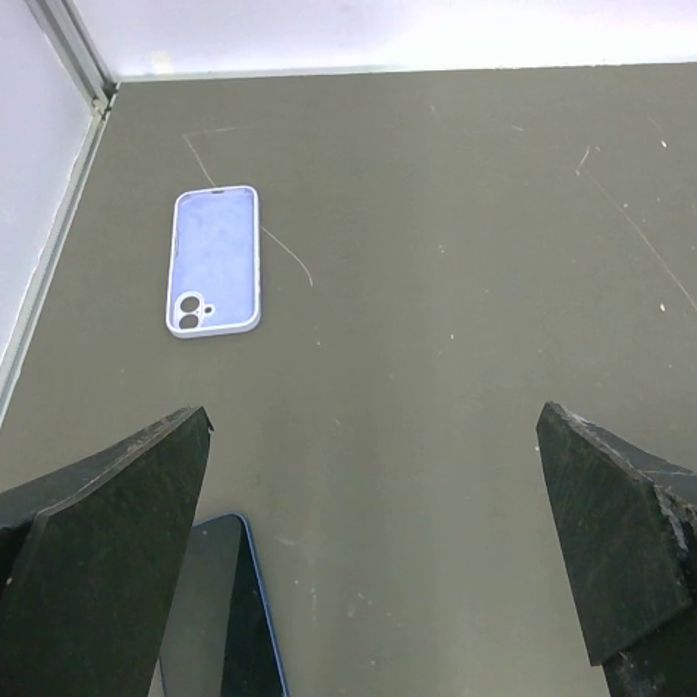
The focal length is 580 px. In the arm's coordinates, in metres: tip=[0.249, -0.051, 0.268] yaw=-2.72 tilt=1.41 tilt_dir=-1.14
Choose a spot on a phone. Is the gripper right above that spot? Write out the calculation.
Phone: pixel (217, 646)
Going straight down, the gripper lands at: (392, 578)
Gap right in the picture ~ -0.107 m
Gap up in the picture ~ -0.041 m
Picture right, in the arm's axes = (cos(yaw), sin(yaw)) = (cos(-2.72), sin(-2.72)) = (-0.912, -0.409)
Picture up, in the arm's axes = (-sin(yaw), cos(yaw)) = (0.409, -0.912)
Move = gap right * picture right + gap up * picture up = -0.107 * (-0.912, -0.409) + (-0.041) * (0.409, -0.912) = (0.081, 0.081) m
New position = tip + move = (0.249, -0.051) + (0.081, 0.081) = (0.330, 0.030) m
Distance to move = sqrt(0.081**2 + 0.081**2) = 0.115 m
Lined up (within 0.02 m)? 0.115 >= 0.02, so no
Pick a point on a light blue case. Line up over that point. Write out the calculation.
Light blue case: pixel (214, 300)
Going straight down, the gripper lands at: (392, 578)
Gap right in the picture ~ -0.145 m
Gap up in the picture ~ 0.216 m
Picture right, in the arm's axes = (cos(yaw), sin(yaw)) = (cos(-2.72), sin(-2.72)) = (-0.912, -0.409)
Picture up, in the arm's axes = (-sin(yaw), cos(yaw)) = (0.409, -0.912)
Move = gap right * picture right + gap up * picture up = -0.145 * (-0.912, -0.409) + 0.216 * (0.409, -0.912) = (0.221, -0.138) m
New position = tip + move = (0.249, -0.051) + (0.221, -0.138) = (0.470, -0.189) m
Distance to move = sqrt(0.221**2 + (-0.138)**2) = 0.261 m
Already lined up (within 0.02 m)? 0.261 >= 0.02, so no
